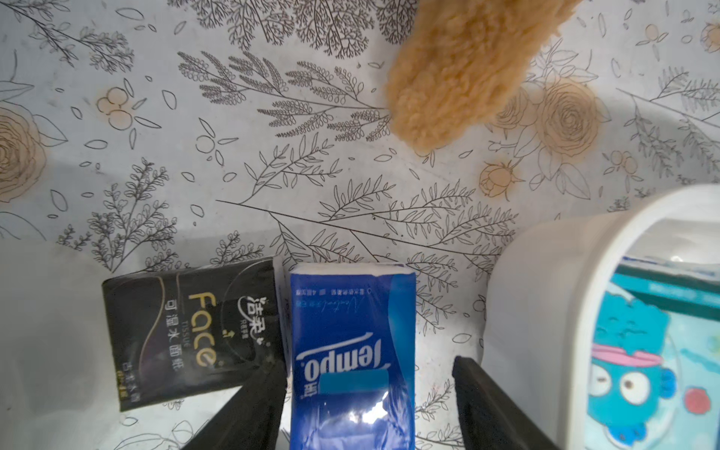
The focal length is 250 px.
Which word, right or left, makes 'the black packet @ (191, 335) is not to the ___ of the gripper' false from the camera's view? Left
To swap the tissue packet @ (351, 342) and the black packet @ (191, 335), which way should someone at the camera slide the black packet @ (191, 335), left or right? Right
